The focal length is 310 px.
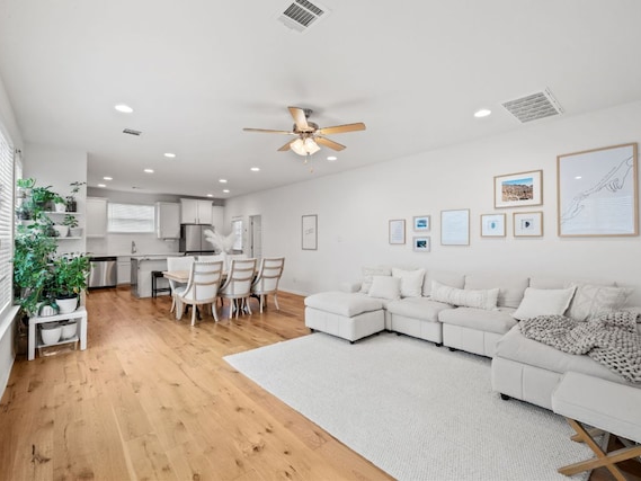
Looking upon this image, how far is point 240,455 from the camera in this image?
1880mm

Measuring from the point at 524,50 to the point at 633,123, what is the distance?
196cm

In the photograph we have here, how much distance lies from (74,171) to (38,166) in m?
0.40

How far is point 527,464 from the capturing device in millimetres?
1787

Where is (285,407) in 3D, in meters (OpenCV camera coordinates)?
(-0.28, 1.32, 2.43)

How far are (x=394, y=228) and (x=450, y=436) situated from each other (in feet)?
12.0

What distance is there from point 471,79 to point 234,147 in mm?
3238

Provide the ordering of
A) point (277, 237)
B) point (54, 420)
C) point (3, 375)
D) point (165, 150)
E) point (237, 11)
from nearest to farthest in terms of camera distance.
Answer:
1. point (237, 11)
2. point (54, 420)
3. point (3, 375)
4. point (165, 150)
5. point (277, 237)

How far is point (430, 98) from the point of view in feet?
10.0

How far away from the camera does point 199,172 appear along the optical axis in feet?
21.0

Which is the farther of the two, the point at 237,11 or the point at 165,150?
the point at 165,150

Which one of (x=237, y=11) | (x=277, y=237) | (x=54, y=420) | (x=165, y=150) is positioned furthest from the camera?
(x=277, y=237)

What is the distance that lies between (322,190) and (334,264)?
1630mm

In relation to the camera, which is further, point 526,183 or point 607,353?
point 526,183

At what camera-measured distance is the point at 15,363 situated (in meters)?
3.25

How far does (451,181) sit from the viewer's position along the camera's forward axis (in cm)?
462

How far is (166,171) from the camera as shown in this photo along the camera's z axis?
6.27 metres

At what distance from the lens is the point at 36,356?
11.3 feet

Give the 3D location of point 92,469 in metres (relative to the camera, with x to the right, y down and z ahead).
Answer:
(-1.30, 1.31, 1.76)

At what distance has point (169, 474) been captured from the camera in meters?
1.72

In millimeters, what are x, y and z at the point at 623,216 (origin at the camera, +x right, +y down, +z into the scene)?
(3194, -248, 3242)

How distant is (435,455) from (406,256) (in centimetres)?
356

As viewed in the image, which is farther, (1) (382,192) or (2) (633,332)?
(1) (382,192)
